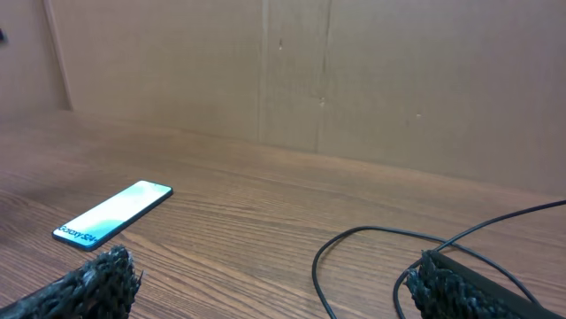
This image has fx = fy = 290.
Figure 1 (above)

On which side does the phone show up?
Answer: left
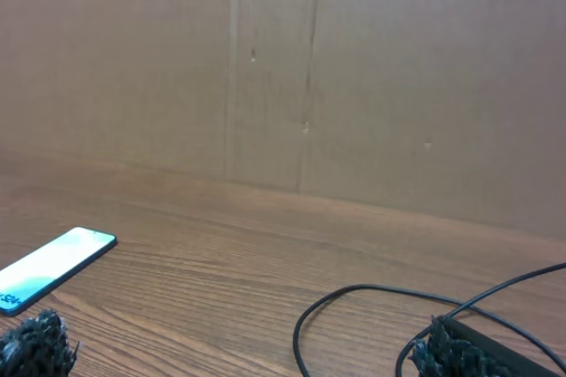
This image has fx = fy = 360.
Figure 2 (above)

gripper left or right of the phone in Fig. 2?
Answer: right
